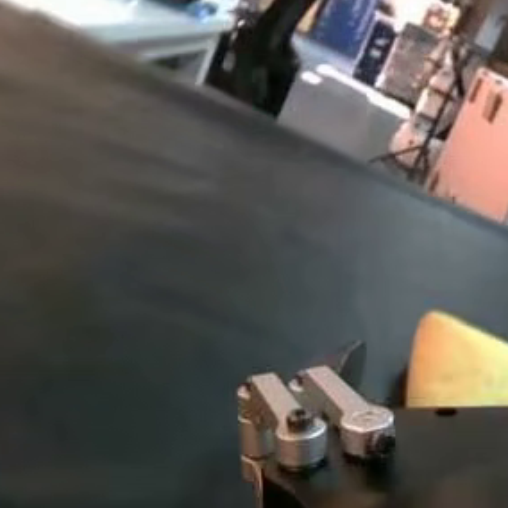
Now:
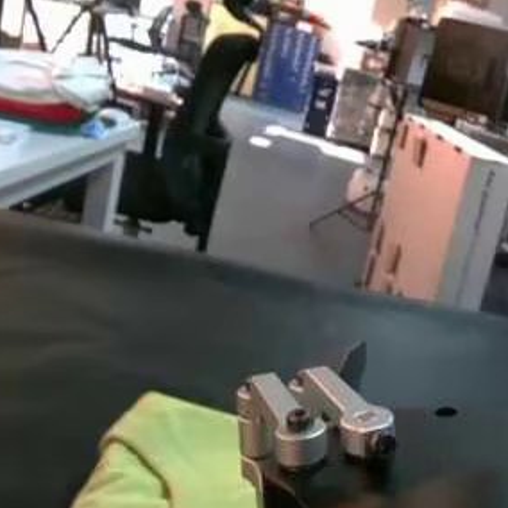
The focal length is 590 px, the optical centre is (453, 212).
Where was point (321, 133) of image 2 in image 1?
[371, 81]
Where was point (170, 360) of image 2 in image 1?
[309, 225]
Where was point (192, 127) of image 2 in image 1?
[265, 41]
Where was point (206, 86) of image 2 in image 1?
[287, 4]
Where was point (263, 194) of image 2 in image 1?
[309, 128]
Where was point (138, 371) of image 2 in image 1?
[282, 226]
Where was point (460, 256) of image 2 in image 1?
out of view
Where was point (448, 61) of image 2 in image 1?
out of view
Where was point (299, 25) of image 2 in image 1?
out of view
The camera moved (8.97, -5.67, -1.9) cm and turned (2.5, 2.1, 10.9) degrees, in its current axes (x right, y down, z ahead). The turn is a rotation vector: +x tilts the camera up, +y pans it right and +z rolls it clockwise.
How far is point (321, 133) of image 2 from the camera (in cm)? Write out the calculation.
Match in image 1: (371, 81)
Lens distortion: small
Without the rotation = (371, 81) rotated by (-2.5, -2.1, -10.9) degrees = (329, 127)
Shift in x = 329 − 321 = 8 px, too small to triangulate
Depth by eye ≈ 683.0 cm
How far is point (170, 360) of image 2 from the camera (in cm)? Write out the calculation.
Match in image 1: (309, 225)
Lens distortion: small
Without the rotation = (309, 225) rotated by (-2.5, -2.1, -10.9) degrees = (293, 280)
Shift in x = 293 − 170 = 123 px
Pixels from centre = 293 − 453 = -160 px
Depth = (focal length × move right − pixels from centre × move ahead) ÷ shift = (590 × 8.97 − (-160) × (-1.9)) ÷ 123 = (5292.3 − 304) ÷ 123 = 4988.3 ÷ 123 = 40.6 cm
